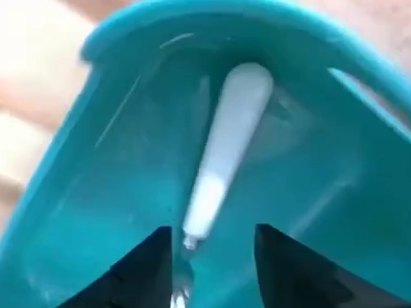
<question>Going 1.1 inches along the direction the fingers point: short of the white-handled utensil at column 222, row 140 still? (yes/no)</question>
<answer>Yes.</answer>
<question>To center the gripper's aim on the white-handled utensil at column 222, row 140, which vertical direction in the camera picture?</question>
<answer>Head up to aim at the white-handled utensil at column 222, row 140.</answer>
<question>I need to line up with the white-handled utensil at column 222, row 140. How far sideways?</question>
<answer>0.3 inches right, roughly.</answer>
